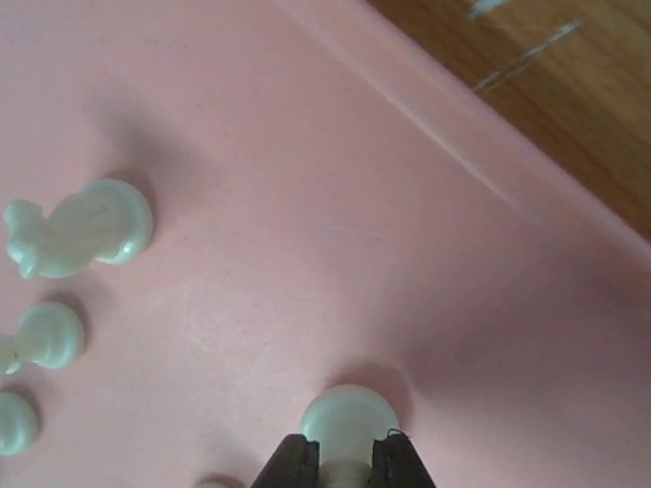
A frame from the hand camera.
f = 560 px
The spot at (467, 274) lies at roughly 4 inches from the camera.
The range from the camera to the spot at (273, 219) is 4 inches.
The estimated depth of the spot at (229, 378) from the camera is 5 inches.
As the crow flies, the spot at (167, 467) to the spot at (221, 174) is 3 inches.
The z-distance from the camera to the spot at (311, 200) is 4 inches.
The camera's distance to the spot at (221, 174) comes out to 4 inches.
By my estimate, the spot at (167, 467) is 5 inches from the camera.
